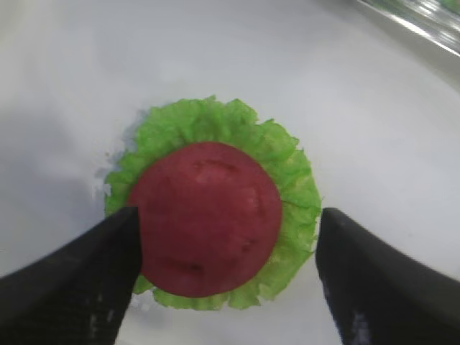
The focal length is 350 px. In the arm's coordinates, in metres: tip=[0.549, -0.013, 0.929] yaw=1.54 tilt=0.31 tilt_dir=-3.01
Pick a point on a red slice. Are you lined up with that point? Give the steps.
Red slice: at (208, 201)
Spot straight below the gripper: (235, 204)
Offset right in the picture: about -0.013 m
Offset up in the picture: about 0.002 m
Picture right, in the arm's axes = (cos(yaw), sin(yaw)) = (cos(1.54), sin(1.54)) = (0.031, 1.000)
Picture up, in the arm's axes = (-sin(yaw), cos(yaw)) = (-1.000, 0.031)
Move = offset right * picture right + offset up * picture up = -0.013 * (0.031, 1.000) + 0.002 * (-1.000, 0.031) = (-0.002, -0.013) m
Goal = tip + move = (0.549, -0.013) + (-0.002, -0.013) = (0.547, -0.026) m
Length of the move = sqrt((-0.002)^2 + (-0.013)^2) = 0.013 m
Lined up (within 0.02 m)? 0.013 < 0.02, so yes
